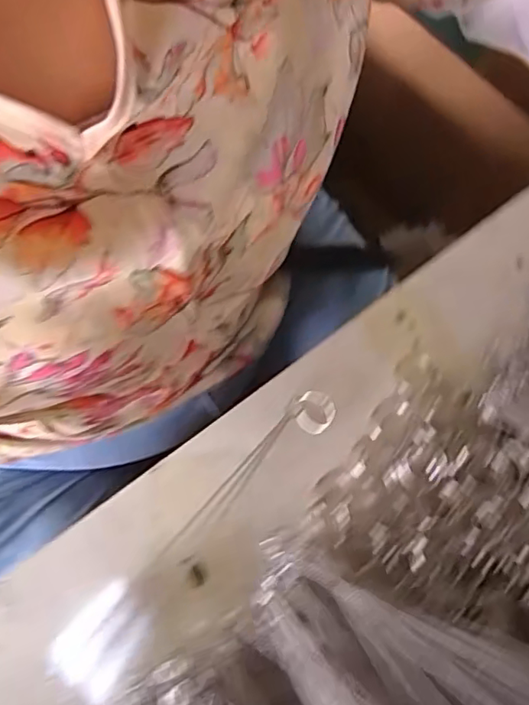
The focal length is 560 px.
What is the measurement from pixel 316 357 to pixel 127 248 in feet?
0.65

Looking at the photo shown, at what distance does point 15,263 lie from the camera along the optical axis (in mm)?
184

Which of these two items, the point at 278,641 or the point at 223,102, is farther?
the point at 278,641

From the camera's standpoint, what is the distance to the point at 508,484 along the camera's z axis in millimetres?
335

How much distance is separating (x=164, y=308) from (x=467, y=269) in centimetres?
23.7

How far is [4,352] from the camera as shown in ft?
0.71

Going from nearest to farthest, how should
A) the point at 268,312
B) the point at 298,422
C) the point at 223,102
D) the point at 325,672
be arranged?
the point at 223,102 → the point at 325,672 → the point at 298,422 → the point at 268,312

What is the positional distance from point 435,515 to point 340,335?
0.13 m

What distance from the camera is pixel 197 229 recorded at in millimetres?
229

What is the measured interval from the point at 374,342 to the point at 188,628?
20.9 centimetres

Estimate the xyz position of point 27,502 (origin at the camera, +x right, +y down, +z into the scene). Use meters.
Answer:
(-0.167, 0.105, 0.400)

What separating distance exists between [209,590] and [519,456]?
0.656ft

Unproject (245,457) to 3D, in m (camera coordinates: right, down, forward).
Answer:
(-0.012, 0.066, 0.360)

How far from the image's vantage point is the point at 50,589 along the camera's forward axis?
13.39 inches

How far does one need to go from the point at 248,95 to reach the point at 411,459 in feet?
0.76

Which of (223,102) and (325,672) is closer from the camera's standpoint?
(223,102)

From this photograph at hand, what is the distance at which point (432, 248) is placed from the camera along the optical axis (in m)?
1.01

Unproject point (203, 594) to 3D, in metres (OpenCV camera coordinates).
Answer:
(-0.037, 0.143, 0.342)

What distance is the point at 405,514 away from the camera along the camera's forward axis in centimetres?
34.2

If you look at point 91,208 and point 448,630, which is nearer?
point 91,208

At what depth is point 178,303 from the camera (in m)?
0.26

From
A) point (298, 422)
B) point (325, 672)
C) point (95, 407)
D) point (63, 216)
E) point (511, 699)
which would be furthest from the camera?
point (298, 422)

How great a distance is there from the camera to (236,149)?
0.742 ft
